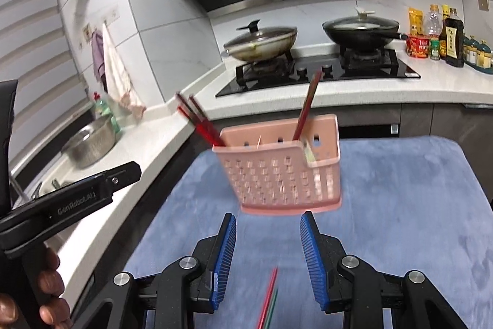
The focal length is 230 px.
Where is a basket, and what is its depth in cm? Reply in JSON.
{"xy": [269, 173], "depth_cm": 33.8}
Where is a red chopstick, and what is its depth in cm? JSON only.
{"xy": [273, 276], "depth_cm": 30.0}
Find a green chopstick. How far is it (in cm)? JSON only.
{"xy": [271, 308], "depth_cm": 26.2}
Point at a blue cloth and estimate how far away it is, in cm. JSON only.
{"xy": [415, 207], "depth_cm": 32.1}
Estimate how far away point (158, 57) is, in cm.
71.7
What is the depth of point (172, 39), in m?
0.785
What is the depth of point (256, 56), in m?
0.798
